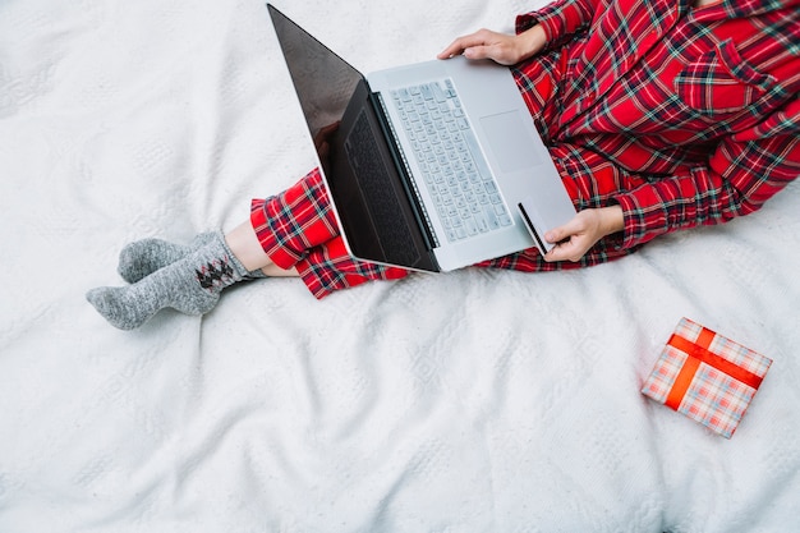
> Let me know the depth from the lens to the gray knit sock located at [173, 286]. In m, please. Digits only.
1.58
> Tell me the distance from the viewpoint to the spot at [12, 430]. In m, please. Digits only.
1.54
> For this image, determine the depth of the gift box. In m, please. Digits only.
1.55
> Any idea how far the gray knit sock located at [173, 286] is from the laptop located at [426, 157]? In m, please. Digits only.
0.48
